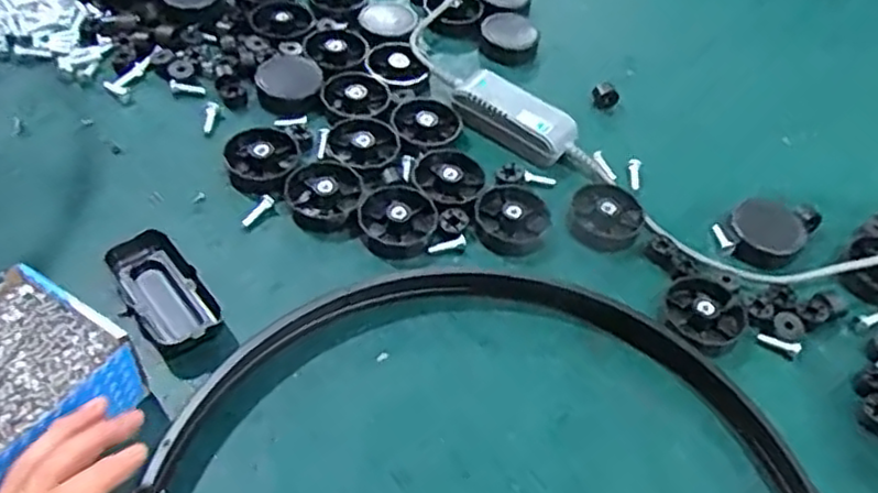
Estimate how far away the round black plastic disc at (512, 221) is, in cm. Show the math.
Edges: (473, 221), (550, 221)
Real size ≈ 6.9 cm
Apparent size = 550 - 473 = 77 px
Focal length ≈ 730 px
Depth = focal length × real size / apparent size = 730 × 6.9 / 77 = 65.4 cm
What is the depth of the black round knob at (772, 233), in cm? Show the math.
Edges: (734, 233), (808, 234)
Real size ≈ 6.8 cm
Apparent size = √((808 - 734)² + (234 - 233)²) = 74 px
Depth = focal length × real size / apparent size = 730 × 6.8 / 74 = 67.1 cm
